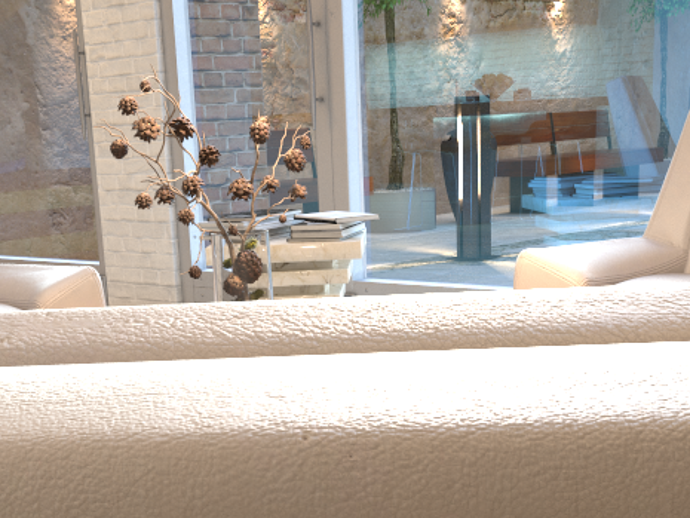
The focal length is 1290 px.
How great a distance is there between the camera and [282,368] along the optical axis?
726mm

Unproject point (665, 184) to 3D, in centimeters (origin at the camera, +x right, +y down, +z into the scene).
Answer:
(89, -20, 377)

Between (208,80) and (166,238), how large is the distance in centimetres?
73

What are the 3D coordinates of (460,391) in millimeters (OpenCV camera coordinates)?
(59, 67, 661)

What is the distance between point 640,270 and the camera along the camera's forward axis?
11.6 feet

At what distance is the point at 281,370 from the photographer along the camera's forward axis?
28.4 inches

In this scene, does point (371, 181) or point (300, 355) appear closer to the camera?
point (300, 355)

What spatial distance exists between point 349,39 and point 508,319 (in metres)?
4.55

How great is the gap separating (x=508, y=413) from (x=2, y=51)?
6.74 metres

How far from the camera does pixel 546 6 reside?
186 inches

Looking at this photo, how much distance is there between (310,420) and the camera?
63 cm

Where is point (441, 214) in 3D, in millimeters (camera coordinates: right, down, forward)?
(370, -160, 5132)

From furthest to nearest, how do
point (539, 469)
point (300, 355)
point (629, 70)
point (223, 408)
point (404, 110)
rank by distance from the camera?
point (404, 110) → point (629, 70) → point (300, 355) → point (223, 408) → point (539, 469)

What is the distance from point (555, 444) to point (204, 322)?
1.12 ft

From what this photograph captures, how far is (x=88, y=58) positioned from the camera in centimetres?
636

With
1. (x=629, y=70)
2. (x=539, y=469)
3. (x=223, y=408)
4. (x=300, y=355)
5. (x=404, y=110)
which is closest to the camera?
(x=539, y=469)

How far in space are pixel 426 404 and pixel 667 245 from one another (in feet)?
10.4

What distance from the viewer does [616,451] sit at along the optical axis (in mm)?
605

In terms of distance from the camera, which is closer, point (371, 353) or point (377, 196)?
point (371, 353)

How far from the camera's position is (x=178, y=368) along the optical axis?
741 millimetres

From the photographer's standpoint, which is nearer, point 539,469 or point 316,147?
point 539,469

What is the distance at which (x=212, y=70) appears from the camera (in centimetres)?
592

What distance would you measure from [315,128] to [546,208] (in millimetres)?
1076
